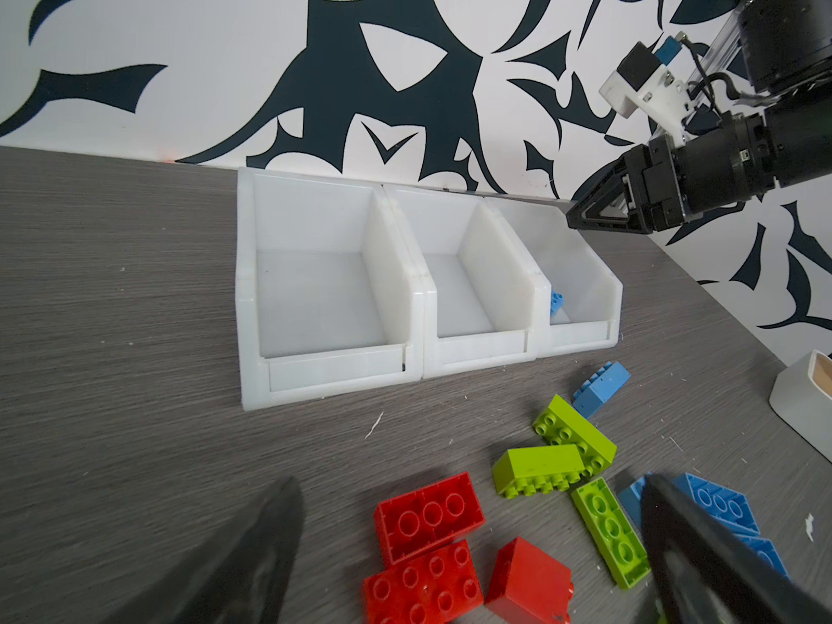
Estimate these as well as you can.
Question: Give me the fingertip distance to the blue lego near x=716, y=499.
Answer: About 33.3 cm.

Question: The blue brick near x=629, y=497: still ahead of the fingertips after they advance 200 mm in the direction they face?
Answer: no

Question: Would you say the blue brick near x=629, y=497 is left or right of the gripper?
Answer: Right, judging by the image.

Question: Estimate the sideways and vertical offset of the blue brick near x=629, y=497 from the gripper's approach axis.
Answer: You'd move 13.7 cm to the right and 18.2 cm down.

